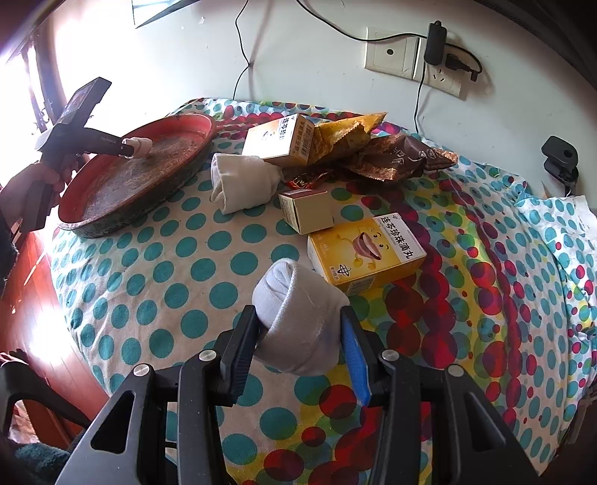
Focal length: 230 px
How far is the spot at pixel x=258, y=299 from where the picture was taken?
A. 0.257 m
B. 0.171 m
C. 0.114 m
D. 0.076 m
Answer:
C
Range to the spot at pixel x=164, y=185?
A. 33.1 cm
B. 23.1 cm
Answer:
B
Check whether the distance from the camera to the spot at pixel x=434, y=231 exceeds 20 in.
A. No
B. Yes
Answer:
A
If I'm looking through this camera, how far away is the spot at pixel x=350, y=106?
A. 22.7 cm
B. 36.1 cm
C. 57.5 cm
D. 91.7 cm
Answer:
B
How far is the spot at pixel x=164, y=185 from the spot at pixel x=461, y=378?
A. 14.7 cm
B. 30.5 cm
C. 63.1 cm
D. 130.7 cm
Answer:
B
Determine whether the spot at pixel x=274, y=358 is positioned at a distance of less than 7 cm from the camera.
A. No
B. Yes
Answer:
A
